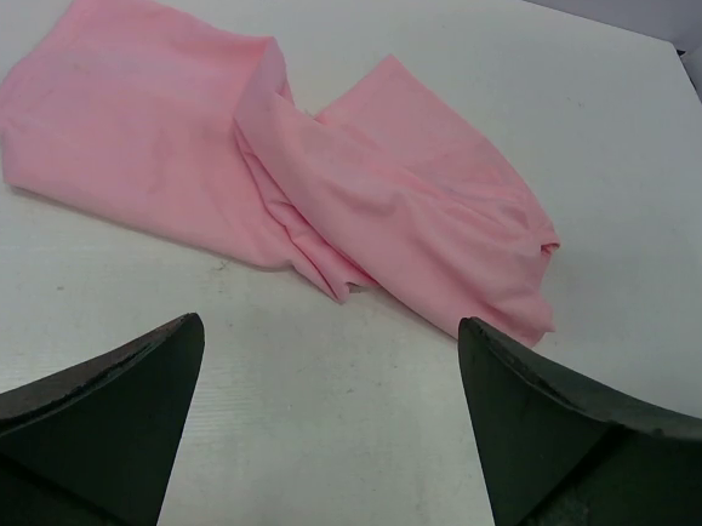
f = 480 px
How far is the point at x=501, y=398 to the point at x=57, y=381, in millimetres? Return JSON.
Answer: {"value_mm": 93}
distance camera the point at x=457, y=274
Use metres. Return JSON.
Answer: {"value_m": 0.391}
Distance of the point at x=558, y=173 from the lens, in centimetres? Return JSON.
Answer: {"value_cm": 53.1}
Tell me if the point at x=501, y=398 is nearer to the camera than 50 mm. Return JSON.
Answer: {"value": false}
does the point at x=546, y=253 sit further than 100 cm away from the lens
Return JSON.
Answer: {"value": false}
